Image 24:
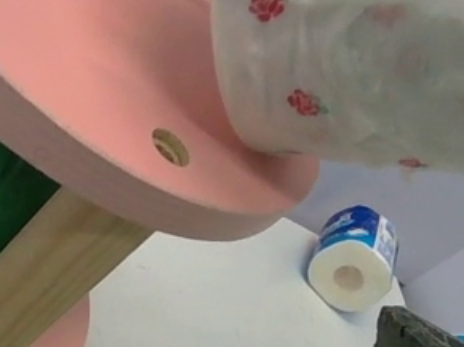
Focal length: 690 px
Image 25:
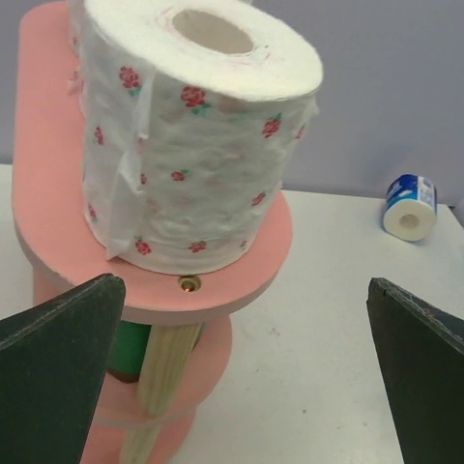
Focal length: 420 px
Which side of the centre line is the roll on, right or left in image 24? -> right
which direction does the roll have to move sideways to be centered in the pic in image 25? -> left
